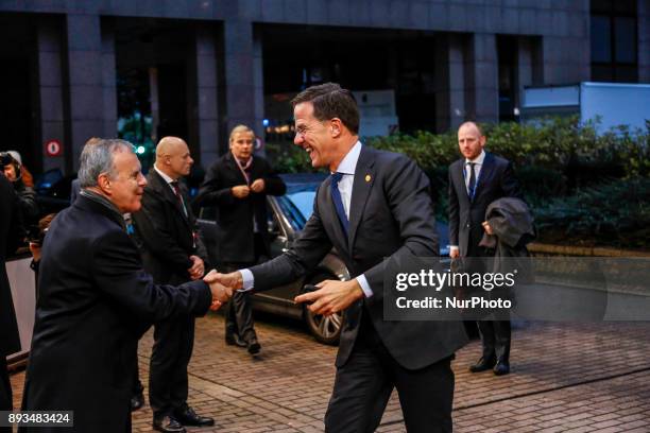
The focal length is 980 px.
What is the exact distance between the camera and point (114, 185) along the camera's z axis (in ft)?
14.1

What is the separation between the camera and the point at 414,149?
59.5 feet

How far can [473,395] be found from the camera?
25.1ft

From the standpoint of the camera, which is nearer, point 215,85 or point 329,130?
point 329,130

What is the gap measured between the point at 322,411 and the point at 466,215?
2.31 m

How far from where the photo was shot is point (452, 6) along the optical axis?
3394cm

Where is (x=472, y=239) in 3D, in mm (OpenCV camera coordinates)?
(1285, 199, 8578)

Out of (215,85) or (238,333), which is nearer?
(238,333)

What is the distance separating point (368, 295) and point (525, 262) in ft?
16.2

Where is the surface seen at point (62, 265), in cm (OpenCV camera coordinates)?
(-109, 21, 409)

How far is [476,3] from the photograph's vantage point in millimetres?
34375

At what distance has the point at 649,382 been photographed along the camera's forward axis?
8.00 metres

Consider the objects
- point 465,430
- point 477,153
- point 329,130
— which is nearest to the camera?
point 329,130

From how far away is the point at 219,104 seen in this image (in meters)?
29.8

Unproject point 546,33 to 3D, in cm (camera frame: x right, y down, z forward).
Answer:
(820, -678, 3638)

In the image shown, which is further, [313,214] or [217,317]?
[217,317]

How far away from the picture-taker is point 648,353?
9.11 m

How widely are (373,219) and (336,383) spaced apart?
2.51 feet

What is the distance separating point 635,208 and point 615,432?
6.28 m

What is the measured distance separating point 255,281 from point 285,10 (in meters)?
26.9

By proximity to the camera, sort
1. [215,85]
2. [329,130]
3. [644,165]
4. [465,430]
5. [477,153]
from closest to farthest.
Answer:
1. [329,130]
2. [465,430]
3. [477,153]
4. [644,165]
5. [215,85]

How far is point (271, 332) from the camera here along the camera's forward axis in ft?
35.2

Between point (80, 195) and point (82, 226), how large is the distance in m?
0.21
